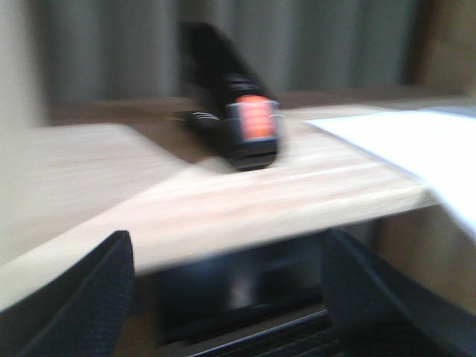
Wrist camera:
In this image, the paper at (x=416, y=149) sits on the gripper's right.
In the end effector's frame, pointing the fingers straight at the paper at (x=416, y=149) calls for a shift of 17cm right and 4cm down.
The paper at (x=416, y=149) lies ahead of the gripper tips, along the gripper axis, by 20cm.
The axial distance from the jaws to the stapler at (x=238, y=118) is 14cm.
